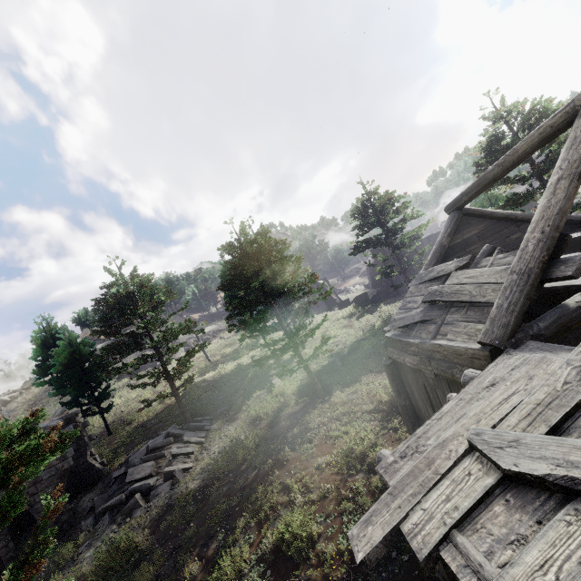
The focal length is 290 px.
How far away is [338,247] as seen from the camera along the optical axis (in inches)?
2499

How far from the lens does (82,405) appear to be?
2122 cm

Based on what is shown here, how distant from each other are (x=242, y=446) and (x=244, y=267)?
814 cm

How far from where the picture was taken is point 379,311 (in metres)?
27.3

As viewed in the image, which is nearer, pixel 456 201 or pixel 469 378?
pixel 469 378

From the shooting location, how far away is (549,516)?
2283 millimetres

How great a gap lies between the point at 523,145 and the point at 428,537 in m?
8.25

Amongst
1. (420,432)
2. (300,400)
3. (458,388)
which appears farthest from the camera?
(300,400)

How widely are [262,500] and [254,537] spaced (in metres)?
1.12

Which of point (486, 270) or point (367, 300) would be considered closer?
point (486, 270)

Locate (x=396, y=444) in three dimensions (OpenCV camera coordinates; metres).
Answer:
(3.49, 5.08, 9.59)

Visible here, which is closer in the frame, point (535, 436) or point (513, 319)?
point (535, 436)

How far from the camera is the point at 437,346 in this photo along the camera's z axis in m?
6.22

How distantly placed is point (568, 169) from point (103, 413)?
28014 mm

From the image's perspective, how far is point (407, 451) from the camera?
3.96 meters

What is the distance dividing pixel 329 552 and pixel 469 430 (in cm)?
592

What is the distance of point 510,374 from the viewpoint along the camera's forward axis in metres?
3.90

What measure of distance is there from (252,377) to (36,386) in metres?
22.0

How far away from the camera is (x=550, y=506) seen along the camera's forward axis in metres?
2.34

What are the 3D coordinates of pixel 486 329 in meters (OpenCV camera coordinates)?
(3.23, 0.65, 4.79)

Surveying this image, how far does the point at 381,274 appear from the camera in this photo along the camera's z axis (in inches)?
958

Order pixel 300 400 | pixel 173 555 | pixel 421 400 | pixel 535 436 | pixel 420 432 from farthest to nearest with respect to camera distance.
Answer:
pixel 300 400
pixel 173 555
pixel 421 400
pixel 420 432
pixel 535 436

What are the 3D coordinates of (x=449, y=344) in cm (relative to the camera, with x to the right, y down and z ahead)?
(314, 107, 573)
